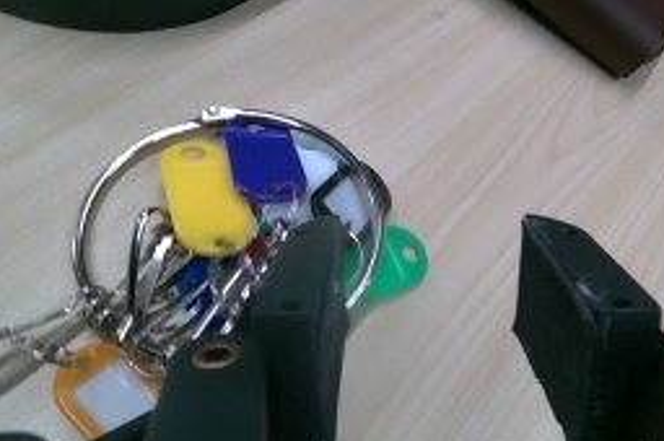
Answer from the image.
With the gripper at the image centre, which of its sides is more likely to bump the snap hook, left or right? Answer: left
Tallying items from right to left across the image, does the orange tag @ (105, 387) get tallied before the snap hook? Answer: yes
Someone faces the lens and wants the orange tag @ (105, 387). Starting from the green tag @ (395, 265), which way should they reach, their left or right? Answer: right
